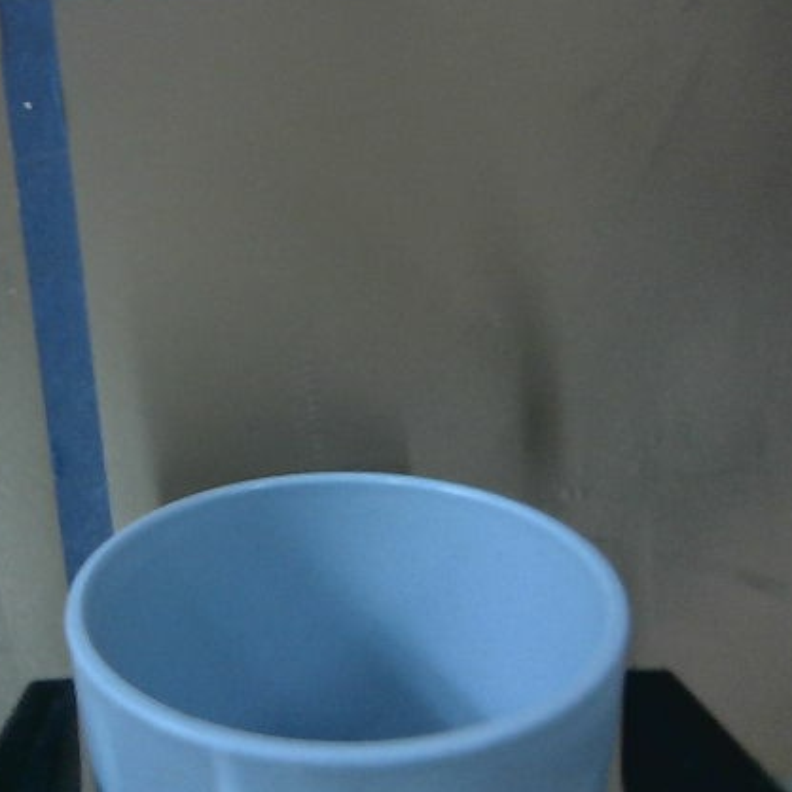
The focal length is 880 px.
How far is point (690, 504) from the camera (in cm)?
16.9
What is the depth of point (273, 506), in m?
0.160
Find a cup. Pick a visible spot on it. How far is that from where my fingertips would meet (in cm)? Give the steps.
Where the fingertips would meet: at (344, 693), depth ≈ 16.0 cm
Cup: at (309, 648), depth ≈ 16.5 cm
Ahead = object depth - fingertip depth = 16.5 - 16.0 = 0.5 cm
Right of the fingertips ≈ -0.6 cm
Down from the fingertips ≈ -0.7 cm
Distance = √(ahead² + right² + down²) = √(0.5² + (-0.6)² + (-0.7)²) = 1.0 cm
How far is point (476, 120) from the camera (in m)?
0.156
